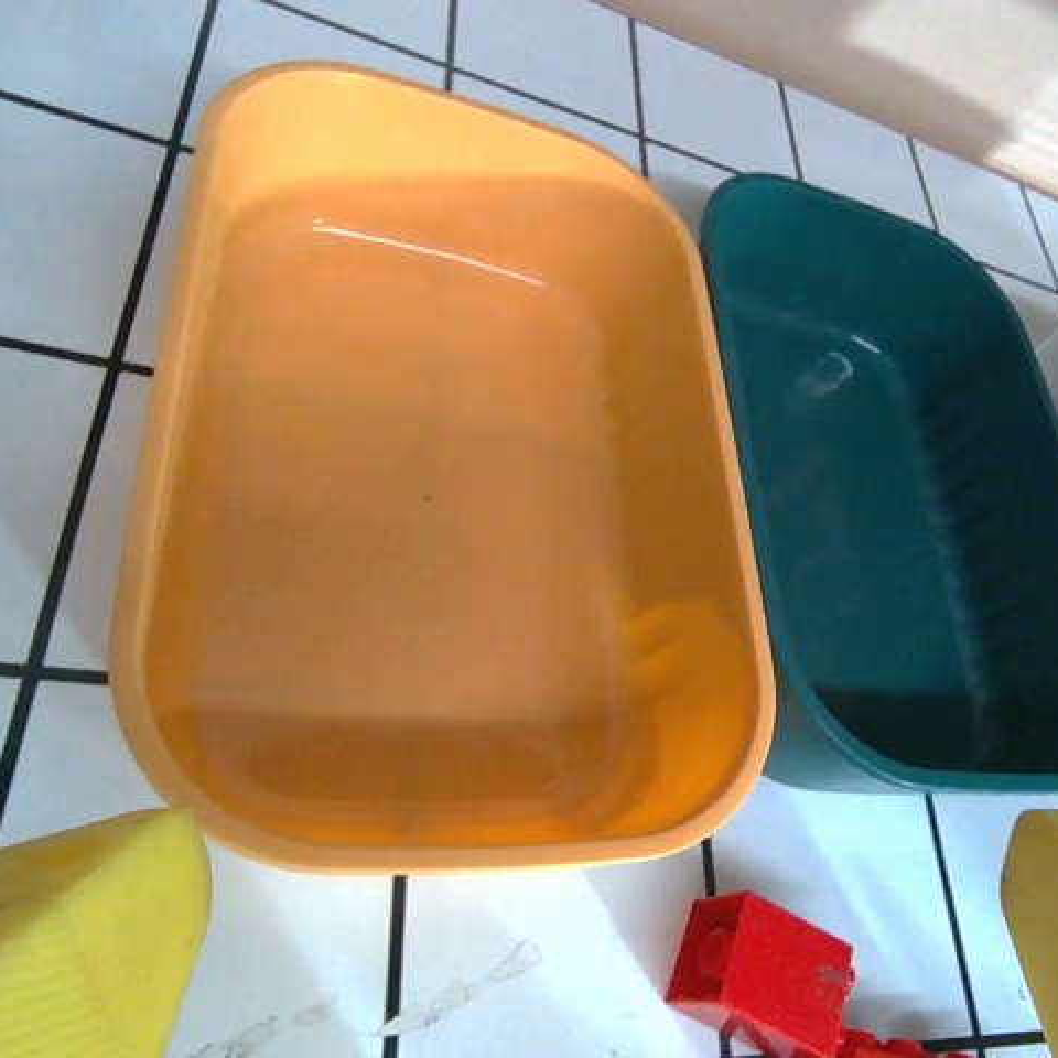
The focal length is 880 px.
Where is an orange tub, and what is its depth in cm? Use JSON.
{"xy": [441, 605], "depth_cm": 27.7}
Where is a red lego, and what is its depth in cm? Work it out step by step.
Pixel: (759, 975)
Edges: (684, 936), (840, 1014)
Apparent size = √((840 - 684)² + (1014 - 936)²) = 174 px
Actual size ≈ 4.8 cm
Depth = focal length × actual size / apparent size = 880 × 4.8 / 174 = 24.3 cm
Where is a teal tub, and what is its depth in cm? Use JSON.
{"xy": [955, 649], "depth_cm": 36.2}
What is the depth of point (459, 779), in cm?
25.5
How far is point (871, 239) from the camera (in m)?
0.38
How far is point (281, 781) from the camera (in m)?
0.23
